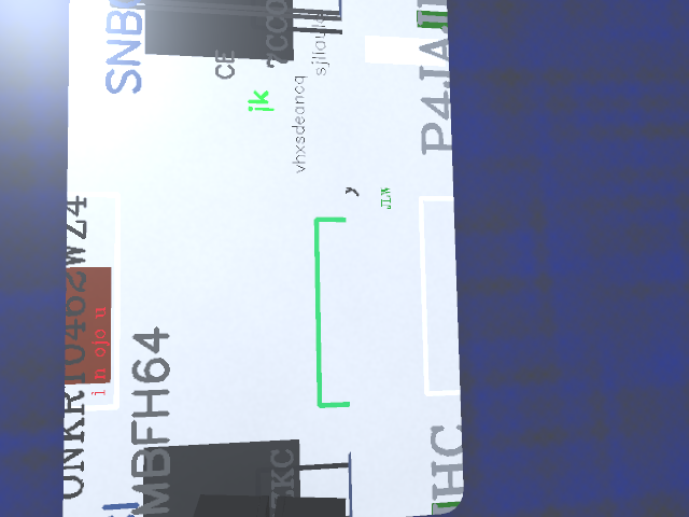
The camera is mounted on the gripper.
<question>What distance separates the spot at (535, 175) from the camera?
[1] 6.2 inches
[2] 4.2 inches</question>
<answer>2</answer>
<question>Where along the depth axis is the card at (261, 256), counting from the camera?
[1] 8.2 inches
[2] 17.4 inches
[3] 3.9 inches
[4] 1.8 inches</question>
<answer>3</answer>
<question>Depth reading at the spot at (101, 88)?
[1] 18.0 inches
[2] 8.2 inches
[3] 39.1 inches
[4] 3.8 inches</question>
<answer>4</answer>
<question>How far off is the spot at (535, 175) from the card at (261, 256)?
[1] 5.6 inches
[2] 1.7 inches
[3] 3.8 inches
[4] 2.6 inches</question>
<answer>2</answer>
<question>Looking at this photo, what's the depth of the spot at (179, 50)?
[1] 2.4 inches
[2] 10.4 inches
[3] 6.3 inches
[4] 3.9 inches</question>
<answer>4</answer>
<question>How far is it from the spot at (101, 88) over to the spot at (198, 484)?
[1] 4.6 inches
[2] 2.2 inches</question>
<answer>2</answer>
